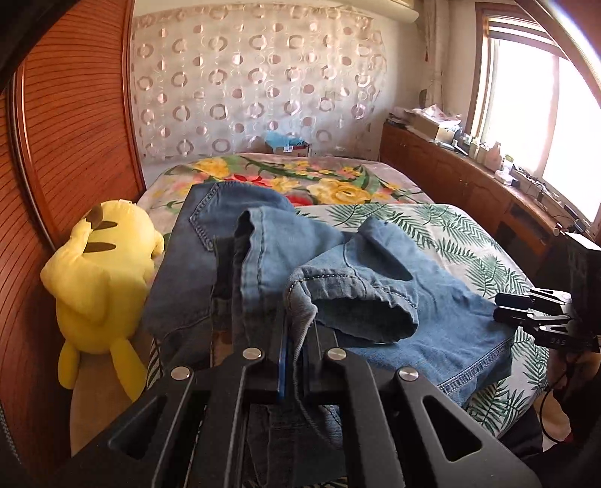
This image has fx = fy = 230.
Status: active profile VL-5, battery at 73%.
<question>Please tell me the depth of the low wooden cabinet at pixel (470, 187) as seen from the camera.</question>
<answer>49 in.</answer>
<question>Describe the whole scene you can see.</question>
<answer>I'm in a bedroom, with my black gripper reaching over a bed where blue denim clothing lies in a heap on leaf-patterned and floral bedding. A yellow plush toy is on the left beside a curved, ribbed wooden panel. Along the right is a wooden counter with assorted items under a bright window, and a curtain with ring patterns hangs at the back.</answer>
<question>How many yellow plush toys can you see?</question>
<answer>Just one.</answer>
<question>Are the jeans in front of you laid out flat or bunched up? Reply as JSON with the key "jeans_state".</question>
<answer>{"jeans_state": "bunched up"}</answer>
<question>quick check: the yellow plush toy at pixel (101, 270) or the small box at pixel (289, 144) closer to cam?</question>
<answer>The yellow plush toy.</answer>
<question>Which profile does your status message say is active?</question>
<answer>The active profile is VL-5.</answer>
